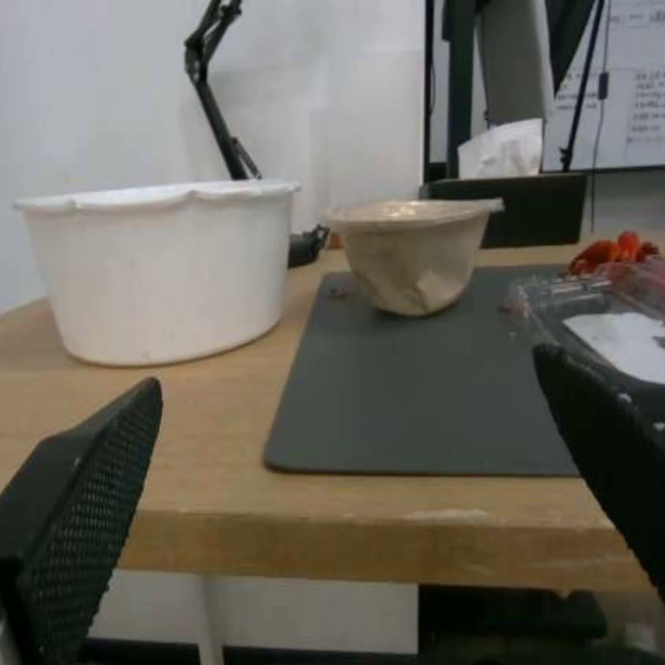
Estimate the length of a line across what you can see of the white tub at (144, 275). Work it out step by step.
Actual size ≈ 18.4 cm
Edges: (44, 285), (286, 263)
Size in pixels = sqrt((286 - 44)^2 + (285 - 263)^2) = 243 px
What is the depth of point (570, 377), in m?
0.100
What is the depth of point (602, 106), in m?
2.232
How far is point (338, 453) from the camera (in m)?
0.212
